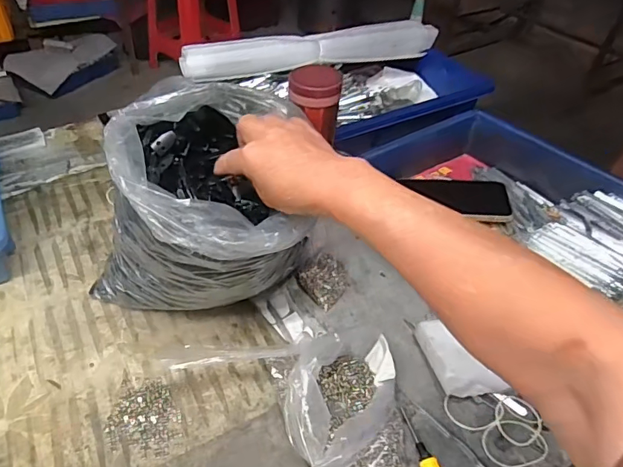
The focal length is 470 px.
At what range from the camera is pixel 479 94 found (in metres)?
0.759

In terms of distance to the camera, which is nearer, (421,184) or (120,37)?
(421,184)

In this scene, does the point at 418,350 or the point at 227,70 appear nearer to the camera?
the point at 418,350

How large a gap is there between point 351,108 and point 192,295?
1.364 feet

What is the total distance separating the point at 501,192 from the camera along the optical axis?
660 mm

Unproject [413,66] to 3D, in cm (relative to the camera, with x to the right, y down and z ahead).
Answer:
(17.0, -28.7, 84.8)

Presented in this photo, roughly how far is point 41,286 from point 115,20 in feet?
6.191

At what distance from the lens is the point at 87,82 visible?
1947mm

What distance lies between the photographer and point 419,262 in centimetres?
30.7

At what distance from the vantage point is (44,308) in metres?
0.486

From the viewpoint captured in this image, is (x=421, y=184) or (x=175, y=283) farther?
(x=421, y=184)

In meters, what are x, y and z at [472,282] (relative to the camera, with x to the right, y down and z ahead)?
(0.093, 0.030, 0.288)

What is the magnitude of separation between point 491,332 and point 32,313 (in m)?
0.458

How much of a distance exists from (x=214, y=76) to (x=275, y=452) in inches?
21.49

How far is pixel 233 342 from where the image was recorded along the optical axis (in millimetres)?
482

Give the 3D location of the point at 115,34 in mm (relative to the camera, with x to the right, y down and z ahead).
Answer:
(-901, -906, 2062)

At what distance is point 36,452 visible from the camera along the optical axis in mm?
376

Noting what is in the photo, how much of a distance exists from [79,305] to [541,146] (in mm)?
614

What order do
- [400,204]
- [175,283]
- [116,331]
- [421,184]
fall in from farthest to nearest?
[421,184], [116,331], [175,283], [400,204]

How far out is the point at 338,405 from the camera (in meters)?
0.443

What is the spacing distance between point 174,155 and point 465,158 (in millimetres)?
506

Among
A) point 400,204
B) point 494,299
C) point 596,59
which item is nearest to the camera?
point 494,299

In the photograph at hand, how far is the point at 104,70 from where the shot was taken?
2017 mm
